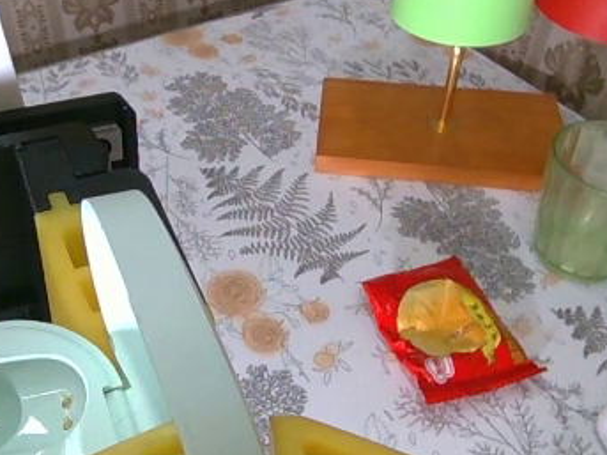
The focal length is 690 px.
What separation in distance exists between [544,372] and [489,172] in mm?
179

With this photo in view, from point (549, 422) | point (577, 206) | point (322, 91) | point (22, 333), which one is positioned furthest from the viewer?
point (322, 91)

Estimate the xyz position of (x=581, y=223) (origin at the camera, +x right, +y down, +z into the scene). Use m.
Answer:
(0.180, -0.003, 0.471)

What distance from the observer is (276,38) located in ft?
2.429

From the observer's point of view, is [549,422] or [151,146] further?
[151,146]

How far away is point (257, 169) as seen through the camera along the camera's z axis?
58.2 centimetres

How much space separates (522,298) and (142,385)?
0.427 meters

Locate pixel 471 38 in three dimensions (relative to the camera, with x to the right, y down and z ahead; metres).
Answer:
(0.095, -0.109, 0.401)

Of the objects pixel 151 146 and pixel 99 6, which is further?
pixel 99 6

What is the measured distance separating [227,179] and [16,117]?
412 mm

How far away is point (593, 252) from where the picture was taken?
1.587ft

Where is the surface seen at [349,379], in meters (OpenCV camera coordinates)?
(0.028, 0.094, 0.441)

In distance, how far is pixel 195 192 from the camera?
55.7 centimetres

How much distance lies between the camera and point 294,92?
0.667 meters

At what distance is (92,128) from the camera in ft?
0.543

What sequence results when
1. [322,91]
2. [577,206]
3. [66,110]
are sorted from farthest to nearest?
[322,91], [577,206], [66,110]

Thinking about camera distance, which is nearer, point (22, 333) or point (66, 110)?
point (22, 333)

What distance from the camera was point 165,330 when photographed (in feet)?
0.269

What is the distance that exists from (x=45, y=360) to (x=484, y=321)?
0.381m

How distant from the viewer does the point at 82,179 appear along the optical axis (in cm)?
14.3

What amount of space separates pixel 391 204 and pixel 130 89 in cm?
28.4

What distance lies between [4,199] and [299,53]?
23.65 inches

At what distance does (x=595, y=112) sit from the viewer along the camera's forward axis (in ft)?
2.200
